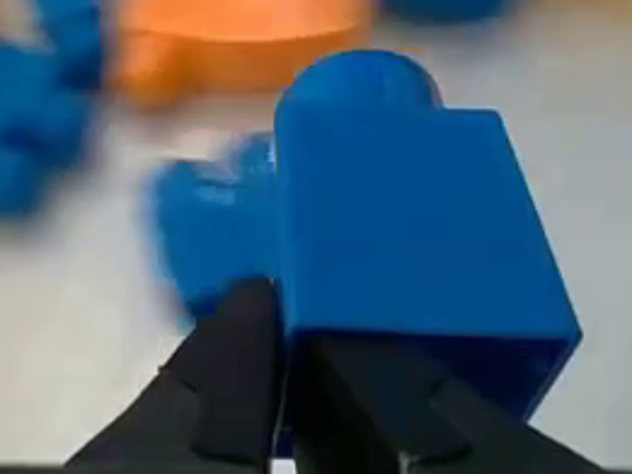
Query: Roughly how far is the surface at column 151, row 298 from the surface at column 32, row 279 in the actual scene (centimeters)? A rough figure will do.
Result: 5 centimeters
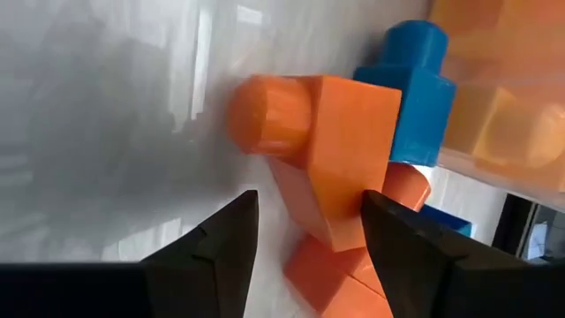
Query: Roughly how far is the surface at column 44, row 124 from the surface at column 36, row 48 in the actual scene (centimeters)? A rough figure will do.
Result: 2 centimeters
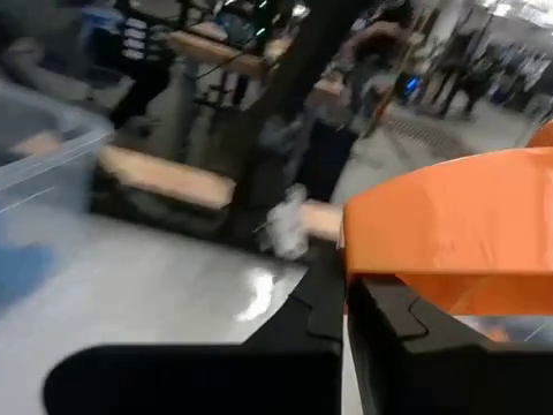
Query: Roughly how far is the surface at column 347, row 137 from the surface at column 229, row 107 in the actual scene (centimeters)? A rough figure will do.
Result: 114 centimeters
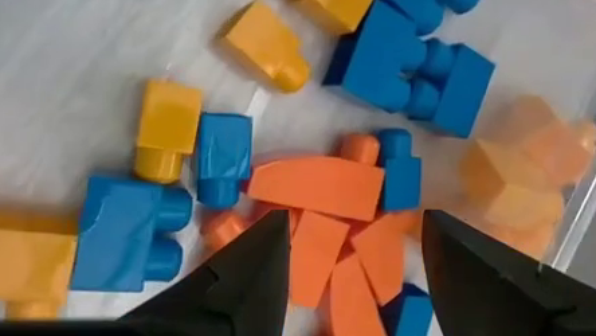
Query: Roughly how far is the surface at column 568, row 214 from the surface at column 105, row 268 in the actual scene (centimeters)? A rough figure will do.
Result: 26 centimeters
